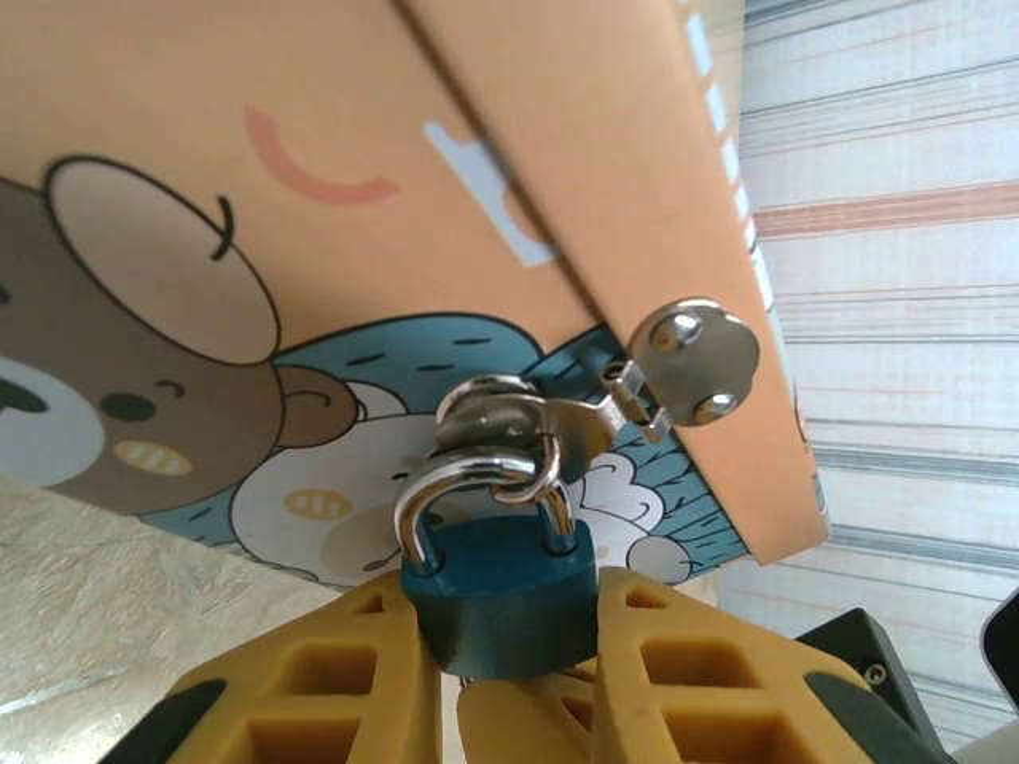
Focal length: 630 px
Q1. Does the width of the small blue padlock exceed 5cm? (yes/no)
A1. no

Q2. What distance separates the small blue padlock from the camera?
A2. 7.6cm

